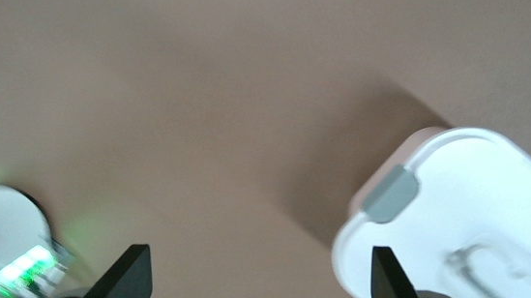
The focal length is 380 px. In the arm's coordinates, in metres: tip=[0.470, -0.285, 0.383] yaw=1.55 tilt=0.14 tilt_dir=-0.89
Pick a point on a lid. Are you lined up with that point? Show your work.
Lid: at (485, 230)
Going straight down, the gripper lands at: (305, 120)
Gap right in the image ≈ 0.196 m
Gap up in the image ≈ -0.093 m
Image right, in the arm's axes = (cos(yaw), sin(yaw)) = (cos(1.55), sin(1.55)) = (0.021, 1.000)
Image up, in the arm's axes = (-sin(yaw), cos(yaw)) = (-1.000, 0.021)
Move = gap right × image right + gap up × image up = 0.196 × (0.021, 1.000) + (-0.093) × (-1.000, 0.021) = (0.097, 0.194) m
Target = tip + move = (0.470, -0.285) + (0.097, 0.194) = (0.567, -0.091) m
Length of the move = √(0.097² + 0.194²) = 0.217 m
Lined up (within 0.02 m)? 0.217 ≥ 0.02, so no
